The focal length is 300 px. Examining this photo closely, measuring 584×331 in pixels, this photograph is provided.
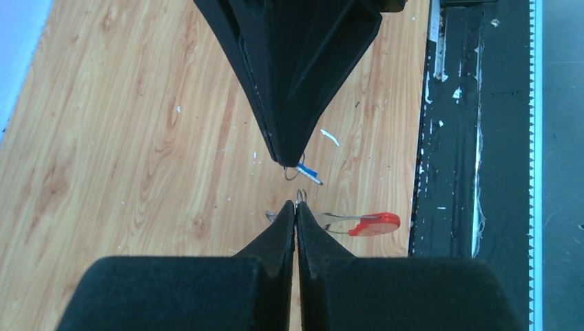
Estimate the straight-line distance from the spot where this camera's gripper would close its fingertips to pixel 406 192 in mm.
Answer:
248

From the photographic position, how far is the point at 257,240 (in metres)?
0.094

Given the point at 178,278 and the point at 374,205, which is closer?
the point at 178,278

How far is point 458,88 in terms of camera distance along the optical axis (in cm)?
37.1

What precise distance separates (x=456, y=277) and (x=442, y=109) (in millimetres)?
386

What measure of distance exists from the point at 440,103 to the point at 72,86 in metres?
0.607

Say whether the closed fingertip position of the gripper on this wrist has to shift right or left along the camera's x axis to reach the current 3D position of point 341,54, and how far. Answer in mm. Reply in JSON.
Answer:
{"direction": "right", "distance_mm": 21}

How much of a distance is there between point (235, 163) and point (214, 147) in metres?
0.043

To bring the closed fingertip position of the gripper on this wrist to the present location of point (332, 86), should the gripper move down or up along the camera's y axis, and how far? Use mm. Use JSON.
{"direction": "up", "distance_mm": 57}

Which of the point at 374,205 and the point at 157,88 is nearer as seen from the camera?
the point at 374,205

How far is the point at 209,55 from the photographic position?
0.472 metres

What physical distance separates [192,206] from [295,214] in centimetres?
33.4

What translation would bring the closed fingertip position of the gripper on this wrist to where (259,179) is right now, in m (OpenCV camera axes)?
(-0.051, -0.003, 0.256)

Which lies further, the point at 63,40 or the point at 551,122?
the point at 63,40

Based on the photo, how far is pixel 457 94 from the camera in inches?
14.58

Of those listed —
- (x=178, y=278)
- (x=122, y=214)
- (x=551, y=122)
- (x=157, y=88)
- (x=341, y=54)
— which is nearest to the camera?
(x=178, y=278)

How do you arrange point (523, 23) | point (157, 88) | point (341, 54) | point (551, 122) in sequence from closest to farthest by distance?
point (341, 54), point (551, 122), point (523, 23), point (157, 88)

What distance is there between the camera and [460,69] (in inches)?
14.81

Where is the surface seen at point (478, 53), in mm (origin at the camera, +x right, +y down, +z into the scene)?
(231, -146, 374)

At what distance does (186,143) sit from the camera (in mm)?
445

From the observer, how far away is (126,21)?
1.745 feet

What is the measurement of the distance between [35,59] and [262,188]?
0.538 meters

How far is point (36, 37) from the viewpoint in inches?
22.86

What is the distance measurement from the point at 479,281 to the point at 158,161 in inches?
18.76

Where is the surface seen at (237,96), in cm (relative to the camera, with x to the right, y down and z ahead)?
(-8.8, -10.7, 44.3)

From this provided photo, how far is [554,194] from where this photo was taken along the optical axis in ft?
1.055

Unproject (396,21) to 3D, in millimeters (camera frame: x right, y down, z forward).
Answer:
(138, -205, 412)
